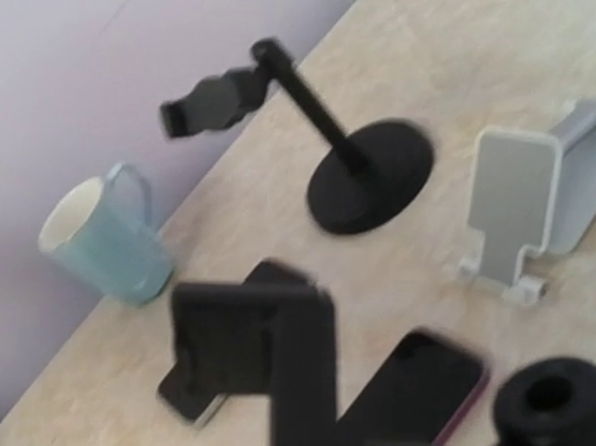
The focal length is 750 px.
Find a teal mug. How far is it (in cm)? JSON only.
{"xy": [107, 245], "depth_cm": 65.9}
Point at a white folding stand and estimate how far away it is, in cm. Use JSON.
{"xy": [542, 185], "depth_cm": 40.8}
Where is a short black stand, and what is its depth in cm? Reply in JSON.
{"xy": [376, 167], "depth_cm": 58.0}
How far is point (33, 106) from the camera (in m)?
0.74
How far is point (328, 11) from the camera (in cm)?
85.8
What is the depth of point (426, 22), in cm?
68.4
